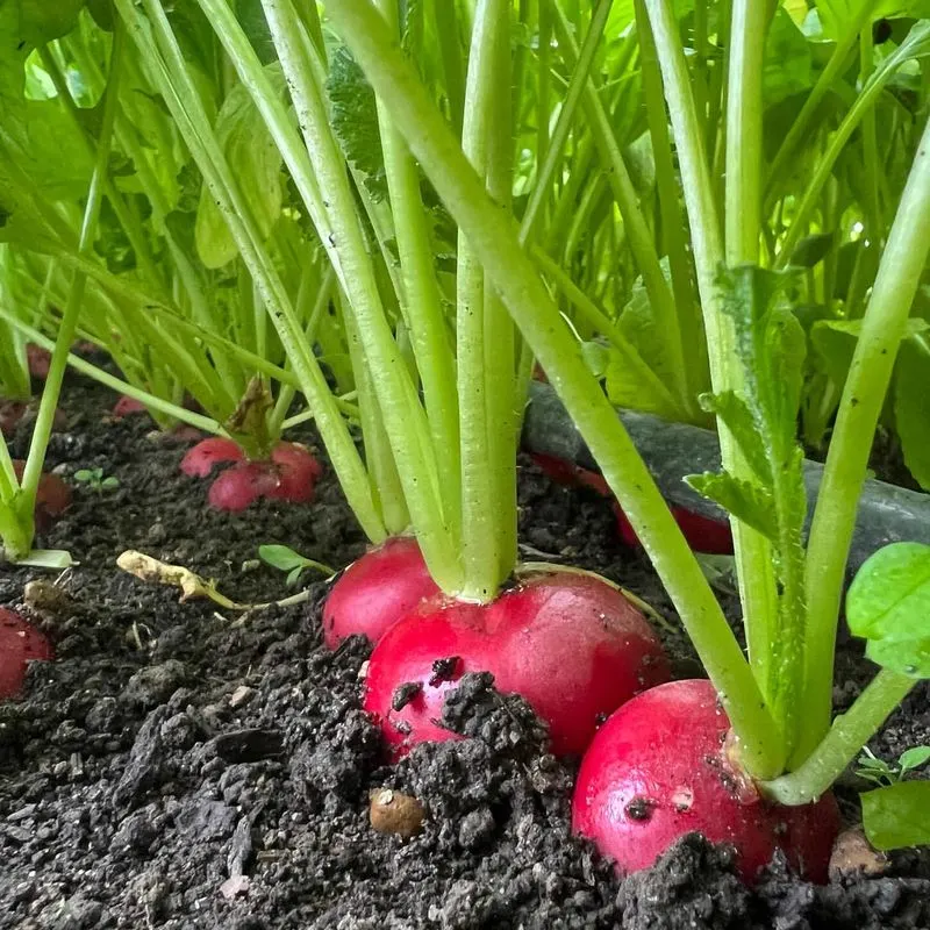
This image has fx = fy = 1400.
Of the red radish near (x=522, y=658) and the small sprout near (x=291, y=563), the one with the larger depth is the small sprout.
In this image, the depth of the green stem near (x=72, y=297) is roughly 26 cm.
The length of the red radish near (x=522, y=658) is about 4 cm.
